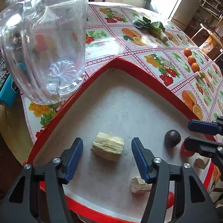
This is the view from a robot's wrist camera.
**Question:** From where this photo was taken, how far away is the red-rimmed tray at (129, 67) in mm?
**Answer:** About 160mm

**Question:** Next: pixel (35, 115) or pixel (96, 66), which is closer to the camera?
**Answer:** Pixel (35, 115)

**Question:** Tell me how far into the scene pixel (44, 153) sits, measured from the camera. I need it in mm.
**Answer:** About 102mm

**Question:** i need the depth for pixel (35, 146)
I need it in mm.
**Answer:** About 86mm

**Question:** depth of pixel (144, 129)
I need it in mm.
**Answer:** About 150mm

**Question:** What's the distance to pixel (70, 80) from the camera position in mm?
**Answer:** About 126mm

